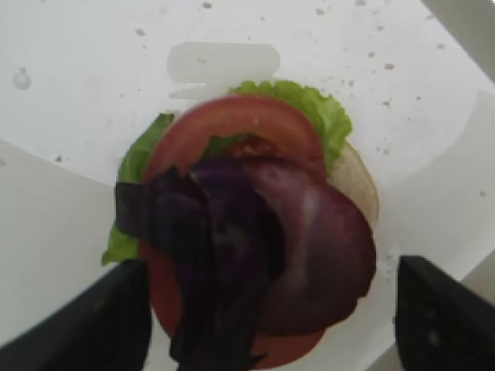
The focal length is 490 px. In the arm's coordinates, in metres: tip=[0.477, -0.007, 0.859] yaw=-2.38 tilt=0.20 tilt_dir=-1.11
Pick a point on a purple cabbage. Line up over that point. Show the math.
Purple cabbage: at (251, 252)
Spot straight below the gripper: (270, 268)
Offset right in the image ≈ -0.005 m
Offset up in the image ≈ 0.006 m
Image right, in the arm's axes = (cos(yaw), sin(yaw)) = (cos(-2.38), sin(-2.38)) = (-0.724, -0.690)
Image up, in the arm's axes = (-sin(yaw), cos(yaw)) = (0.690, -0.724)
Move = offset right × image right + offset up × image up = -0.005 × (-0.724, -0.690) + 0.006 × (0.690, -0.724) = (0.008, -0.001) m
New position = tip + move = (0.477, -0.007) + (0.008, -0.001) = (0.485, -0.008) m
Distance to move = √(0.008² + (-0.001)²) = 0.008 m
Lined up to begin with (within 0.02 m)? 0.008 < 0.02, so yes
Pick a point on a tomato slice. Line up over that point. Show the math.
Tomato slice: at (232, 129)
Spot straight below the gripper: (270, 268)
Offset right in the image ≈ -0.009 m
Offset up in the image ≈ 0.037 m
Image right, in the arm's axes = (cos(yaw), sin(yaw)) = (cos(-2.38), sin(-2.38)) = (-0.724, -0.690)
Image up, in the arm's axes = (-sin(yaw), cos(yaw)) = (0.690, -0.724)
Move = offset right × image right + offset up × image up = -0.009 × (-0.724, -0.690) + 0.037 × (0.690, -0.724) = (0.032, -0.021) m
New position = tip + move = (0.477, -0.007) + (0.032, -0.021) = (0.509, -0.028) m
Distance to move = √(0.032² + (-0.021)²) = 0.038 m
Lined up to begin with (within 0.02 m)? 0.038 ≥ 0.02, so no
